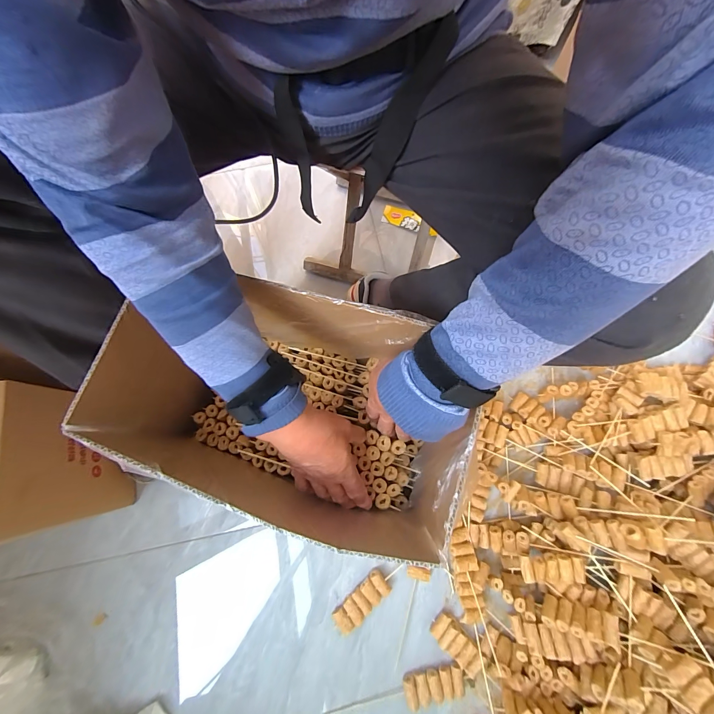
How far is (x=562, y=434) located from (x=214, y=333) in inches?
23.12

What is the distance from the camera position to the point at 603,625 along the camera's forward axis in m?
0.45

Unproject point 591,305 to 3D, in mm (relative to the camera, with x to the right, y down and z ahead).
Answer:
(127, -28, 176)

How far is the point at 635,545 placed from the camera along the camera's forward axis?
0.46 metres

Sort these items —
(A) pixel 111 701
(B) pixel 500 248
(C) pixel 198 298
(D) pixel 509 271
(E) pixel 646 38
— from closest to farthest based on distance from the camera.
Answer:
(E) pixel 646 38, (D) pixel 509 271, (C) pixel 198 298, (B) pixel 500 248, (A) pixel 111 701

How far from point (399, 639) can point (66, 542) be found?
59.5cm

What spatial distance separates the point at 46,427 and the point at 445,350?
550mm

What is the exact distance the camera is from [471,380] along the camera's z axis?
241 mm

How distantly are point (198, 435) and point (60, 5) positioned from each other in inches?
17.68

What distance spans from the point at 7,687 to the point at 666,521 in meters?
1.00

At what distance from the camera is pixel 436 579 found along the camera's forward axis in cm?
55.1

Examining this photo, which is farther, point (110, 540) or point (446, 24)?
point (110, 540)

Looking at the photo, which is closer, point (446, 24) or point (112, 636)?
point (446, 24)

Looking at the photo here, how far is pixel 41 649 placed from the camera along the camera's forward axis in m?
0.51

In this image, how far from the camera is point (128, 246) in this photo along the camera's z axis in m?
0.23

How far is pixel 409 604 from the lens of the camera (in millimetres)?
536

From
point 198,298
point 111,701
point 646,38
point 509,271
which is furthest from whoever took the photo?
point 111,701

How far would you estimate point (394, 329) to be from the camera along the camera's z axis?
34.7cm

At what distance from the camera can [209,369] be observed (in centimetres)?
28.8

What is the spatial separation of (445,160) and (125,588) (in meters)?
0.79

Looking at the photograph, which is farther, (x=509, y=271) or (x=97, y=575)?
(x=97, y=575)

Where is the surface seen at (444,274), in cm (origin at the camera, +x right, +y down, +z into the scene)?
(10.9, -10.2, 40.7)

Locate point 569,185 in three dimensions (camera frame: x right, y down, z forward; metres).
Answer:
(0.111, -0.090, 0.171)
